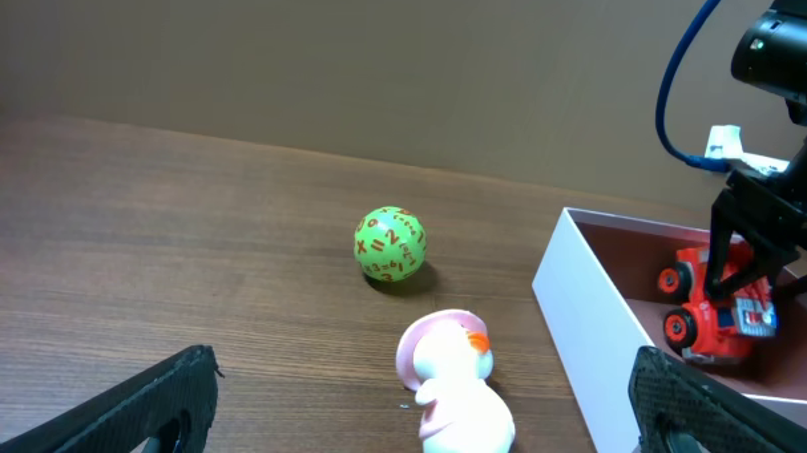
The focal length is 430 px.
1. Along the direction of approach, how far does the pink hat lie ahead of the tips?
6.5 inches or so.
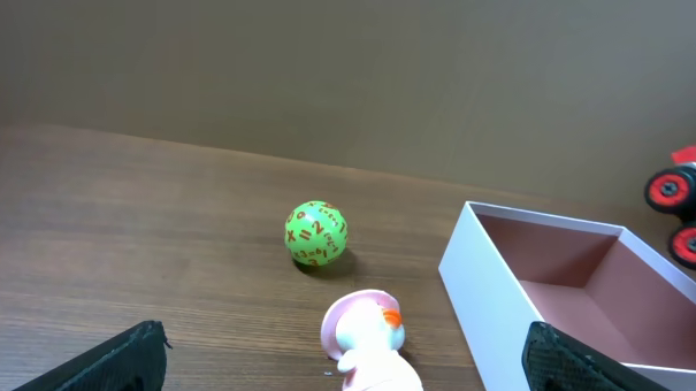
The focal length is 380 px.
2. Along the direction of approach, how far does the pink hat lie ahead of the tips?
6.5 inches or so.
